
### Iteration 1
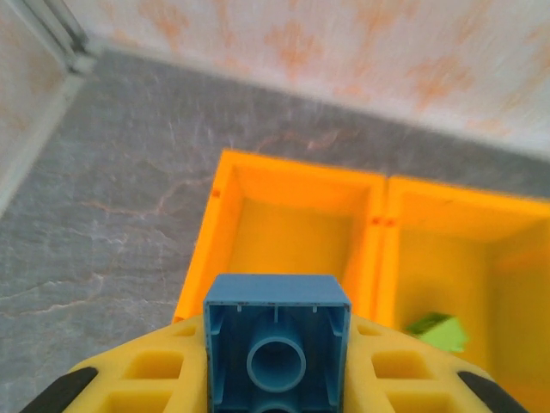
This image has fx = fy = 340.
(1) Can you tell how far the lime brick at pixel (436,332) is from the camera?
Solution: 24.1 centimeters.
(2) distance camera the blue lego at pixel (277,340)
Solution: 6.5 centimeters.
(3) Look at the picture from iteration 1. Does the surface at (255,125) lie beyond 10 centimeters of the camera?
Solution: Yes.

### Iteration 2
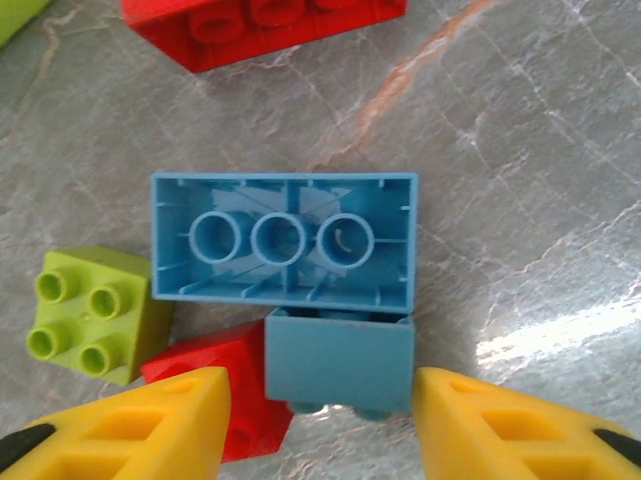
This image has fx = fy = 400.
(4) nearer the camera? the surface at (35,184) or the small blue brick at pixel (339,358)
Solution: The small blue brick at pixel (339,358).
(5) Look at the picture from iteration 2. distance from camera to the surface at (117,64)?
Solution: 12.1 centimeters.
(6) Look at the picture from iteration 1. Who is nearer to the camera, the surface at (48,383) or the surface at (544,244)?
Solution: The surface at (544,244).
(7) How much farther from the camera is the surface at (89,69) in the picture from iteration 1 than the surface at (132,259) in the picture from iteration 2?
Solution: 26.8 centimeters.
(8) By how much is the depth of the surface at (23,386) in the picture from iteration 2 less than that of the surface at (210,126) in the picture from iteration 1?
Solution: 21.3 centimeters.
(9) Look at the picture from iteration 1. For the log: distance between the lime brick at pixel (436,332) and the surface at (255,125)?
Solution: 24.5 centimeters.
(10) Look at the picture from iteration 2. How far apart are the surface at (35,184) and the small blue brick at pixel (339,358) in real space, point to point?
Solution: 11.6 centimeters.
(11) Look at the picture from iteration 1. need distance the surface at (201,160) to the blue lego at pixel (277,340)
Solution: 28.9 centimeters.
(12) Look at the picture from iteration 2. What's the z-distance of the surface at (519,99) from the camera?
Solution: 10.3 centimeters.
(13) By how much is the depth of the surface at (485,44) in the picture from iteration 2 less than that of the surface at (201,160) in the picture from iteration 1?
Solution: 23.3 centimeters.
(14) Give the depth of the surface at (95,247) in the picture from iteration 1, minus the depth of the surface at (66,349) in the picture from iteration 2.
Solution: 20.2 centimeters.
